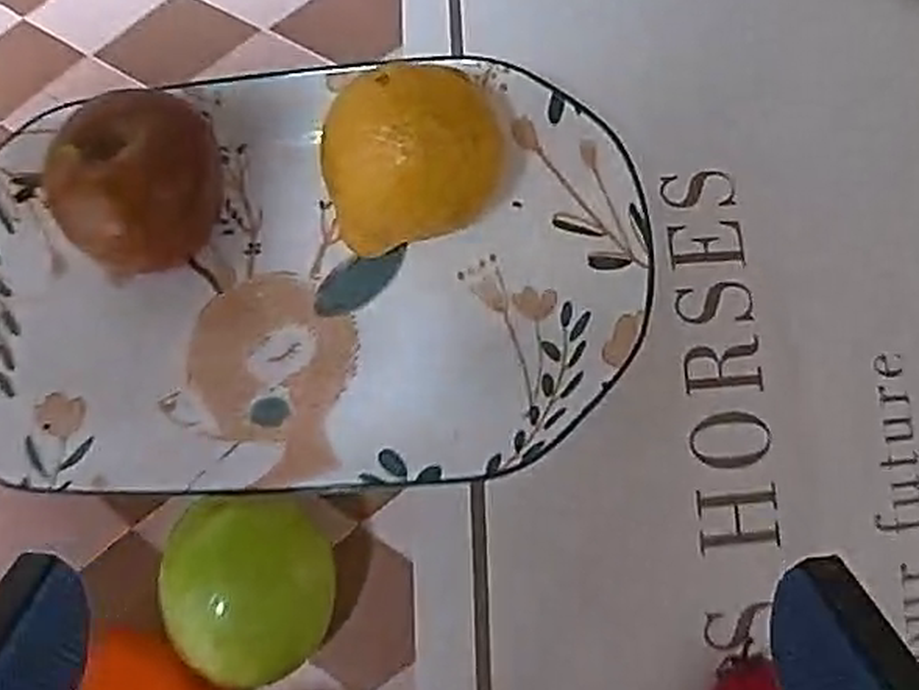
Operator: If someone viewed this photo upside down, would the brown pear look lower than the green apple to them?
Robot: Yes.
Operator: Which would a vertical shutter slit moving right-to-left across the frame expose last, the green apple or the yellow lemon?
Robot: The green apple.
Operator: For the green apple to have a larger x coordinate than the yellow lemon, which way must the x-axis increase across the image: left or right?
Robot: Left.
